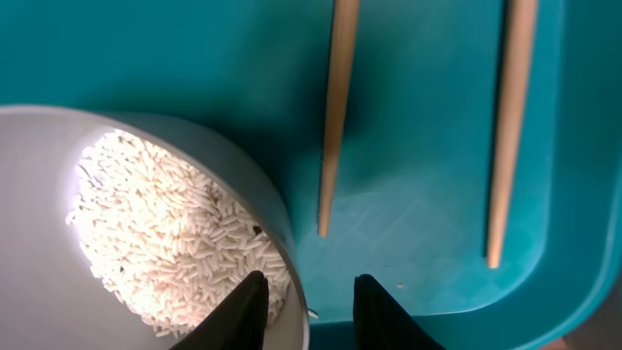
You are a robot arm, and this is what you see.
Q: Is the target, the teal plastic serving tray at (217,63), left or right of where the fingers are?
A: left
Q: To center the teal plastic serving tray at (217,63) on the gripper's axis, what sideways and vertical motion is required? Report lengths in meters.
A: left by 0.031 / up by 0.059
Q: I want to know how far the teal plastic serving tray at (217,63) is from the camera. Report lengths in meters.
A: 0.107
